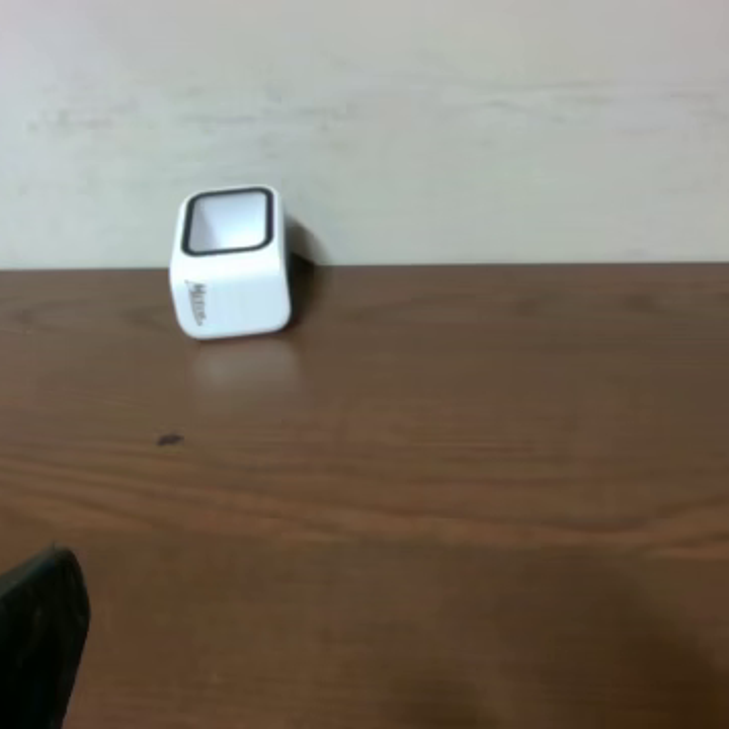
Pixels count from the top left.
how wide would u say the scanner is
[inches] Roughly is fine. 4 in
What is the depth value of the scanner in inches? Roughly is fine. 19 in
